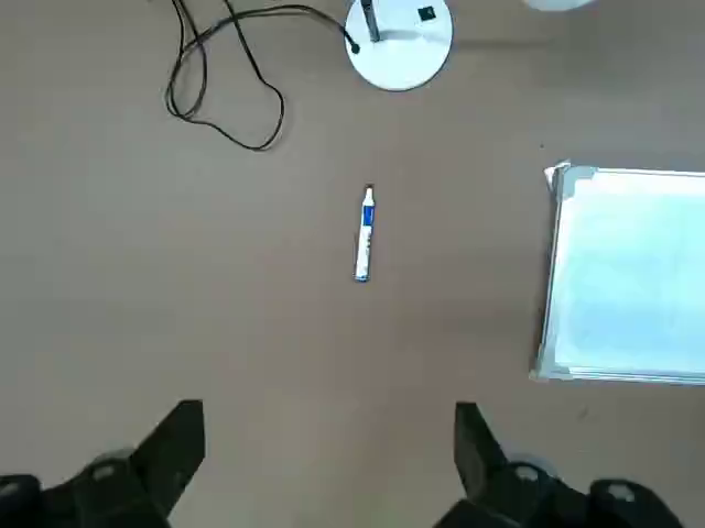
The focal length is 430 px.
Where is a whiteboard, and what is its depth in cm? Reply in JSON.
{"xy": [635, 275], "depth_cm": 58.2}
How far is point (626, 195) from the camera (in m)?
0.57
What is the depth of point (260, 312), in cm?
62.5
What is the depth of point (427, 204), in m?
0.59
